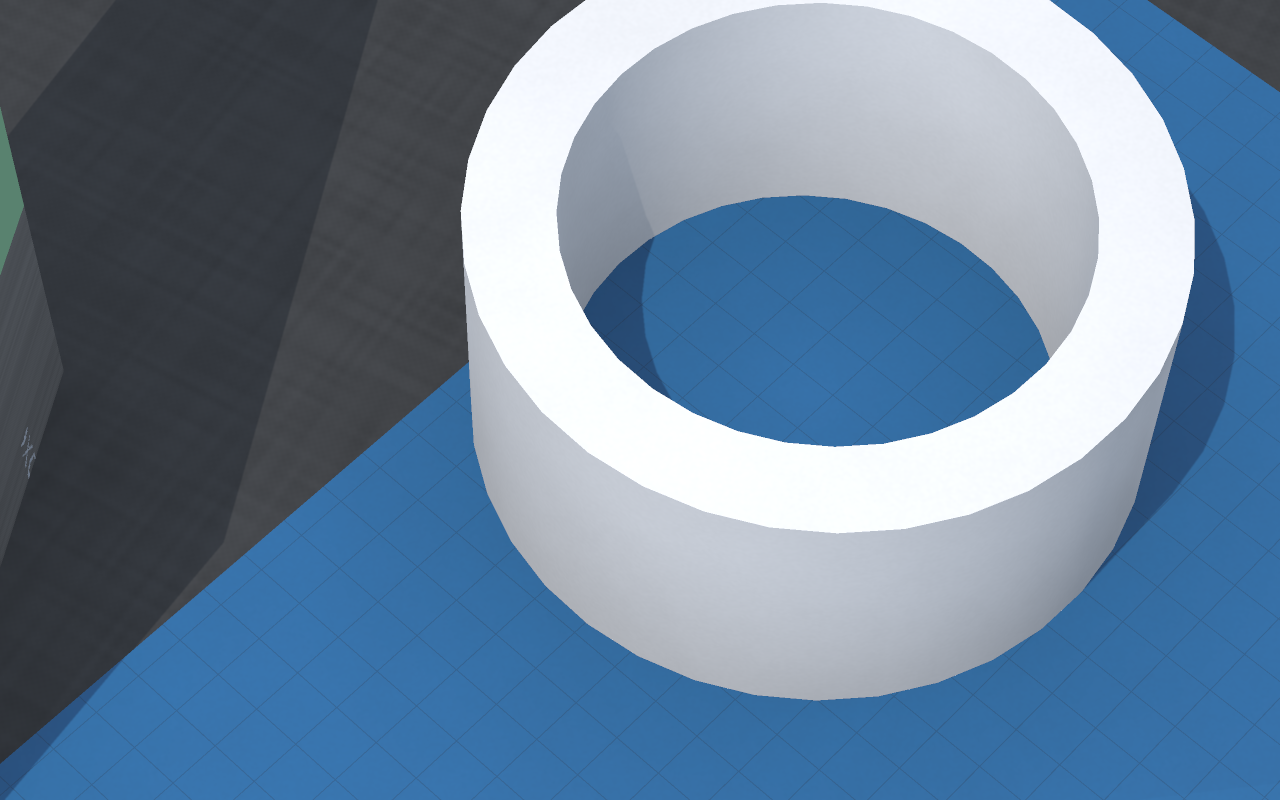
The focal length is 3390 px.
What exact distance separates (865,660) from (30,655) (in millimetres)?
121

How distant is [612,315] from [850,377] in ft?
0.125

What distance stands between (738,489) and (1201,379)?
0.329ft

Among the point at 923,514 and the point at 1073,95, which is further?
the point at 1073,95

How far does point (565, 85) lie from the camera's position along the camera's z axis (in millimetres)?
486

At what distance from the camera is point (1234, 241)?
531 mm

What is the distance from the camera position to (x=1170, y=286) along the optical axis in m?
0.469

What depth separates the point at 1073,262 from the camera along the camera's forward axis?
19.51 inches

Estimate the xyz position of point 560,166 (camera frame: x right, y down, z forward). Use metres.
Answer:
(-0.011, -0.033, 0.478)

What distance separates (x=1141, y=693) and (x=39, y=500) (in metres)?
0.165

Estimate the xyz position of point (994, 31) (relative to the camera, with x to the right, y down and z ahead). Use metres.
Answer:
(0.051, -0.054, 0.492)

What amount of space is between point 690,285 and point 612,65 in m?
0.050

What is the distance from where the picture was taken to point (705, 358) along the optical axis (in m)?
0.518

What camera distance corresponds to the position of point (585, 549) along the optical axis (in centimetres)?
47.6

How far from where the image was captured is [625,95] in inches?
19.38

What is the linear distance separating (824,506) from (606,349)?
38mm

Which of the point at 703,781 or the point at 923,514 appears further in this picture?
the point at 703,781

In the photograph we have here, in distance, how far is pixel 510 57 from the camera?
0.550 metres

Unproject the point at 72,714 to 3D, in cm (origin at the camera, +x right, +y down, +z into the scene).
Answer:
(-8.1, 4.5, 48.5)

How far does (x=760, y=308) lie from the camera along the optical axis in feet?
1.718
